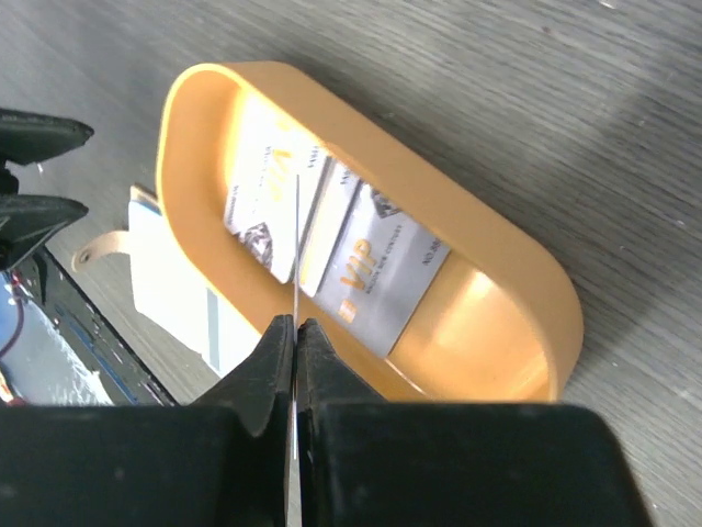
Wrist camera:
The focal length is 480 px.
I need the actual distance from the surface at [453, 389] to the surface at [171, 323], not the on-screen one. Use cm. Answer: 21.6 centimeters
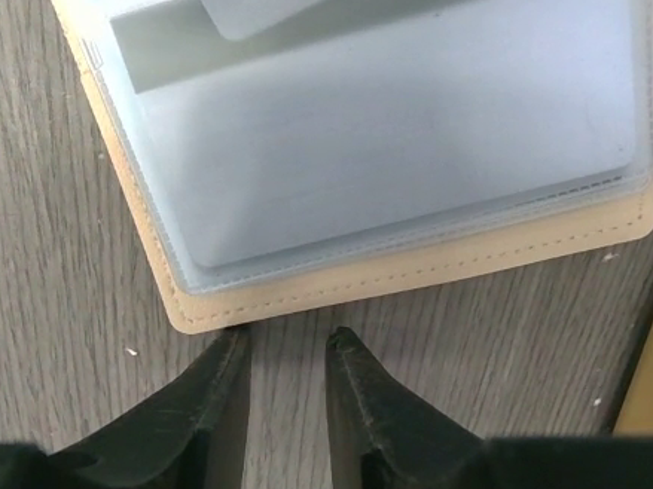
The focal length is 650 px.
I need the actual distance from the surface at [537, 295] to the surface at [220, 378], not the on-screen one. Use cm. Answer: 8.1 centimeters
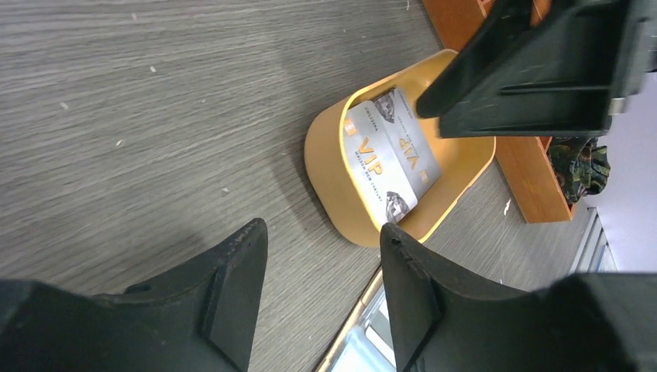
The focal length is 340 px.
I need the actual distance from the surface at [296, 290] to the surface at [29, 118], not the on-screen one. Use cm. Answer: 14.8 centimeters
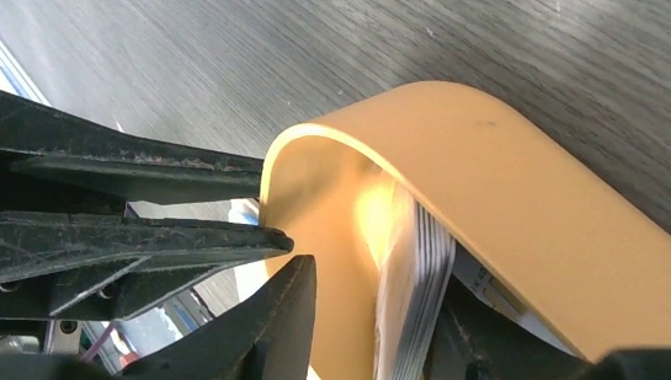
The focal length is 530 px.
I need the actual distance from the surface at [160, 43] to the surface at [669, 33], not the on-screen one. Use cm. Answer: 23.6 centimeters
